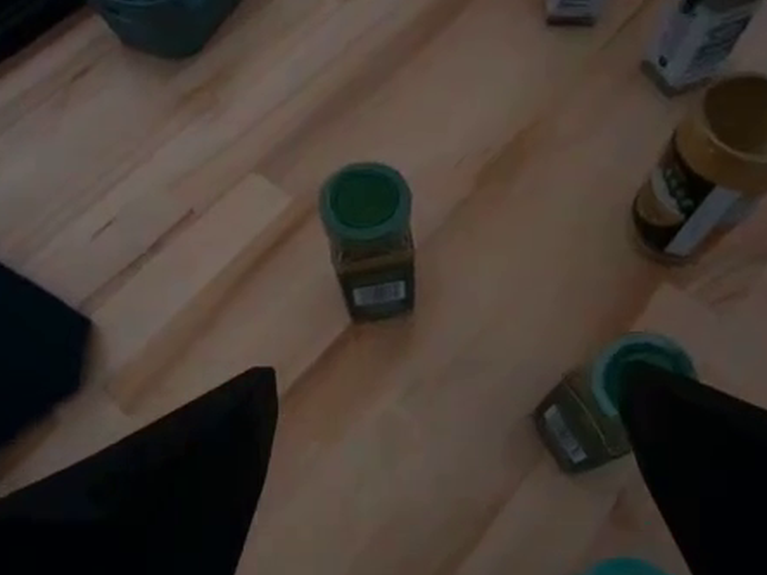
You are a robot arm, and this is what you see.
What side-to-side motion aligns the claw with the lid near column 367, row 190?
left: 27 millimetres

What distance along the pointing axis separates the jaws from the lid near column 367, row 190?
178 millimetres

